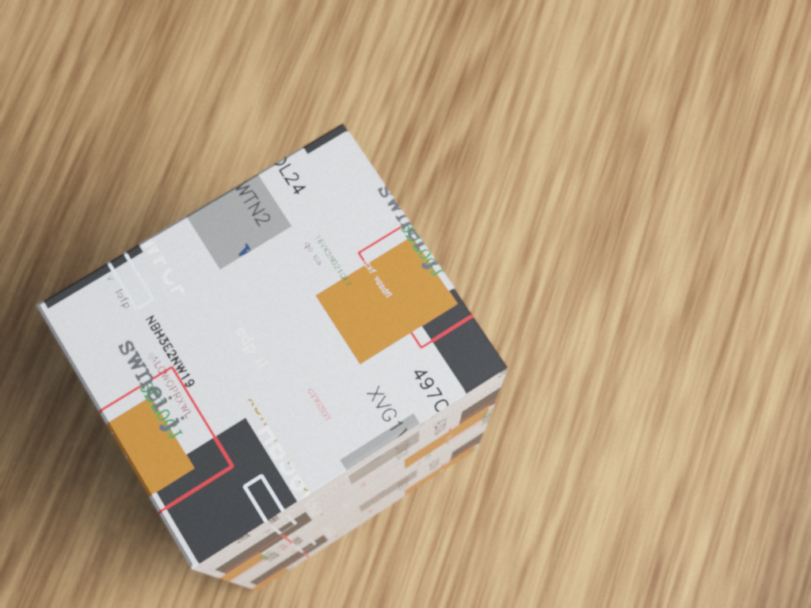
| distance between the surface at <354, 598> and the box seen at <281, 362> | 13.5cm |
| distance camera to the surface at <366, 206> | 29.2cm |
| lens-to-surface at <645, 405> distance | 40.8cm |
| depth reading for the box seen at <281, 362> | 28.3cm |
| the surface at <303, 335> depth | 28.4cm |
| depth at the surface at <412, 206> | 42.4cm |
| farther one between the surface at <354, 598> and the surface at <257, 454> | the surface at <354, 598> |
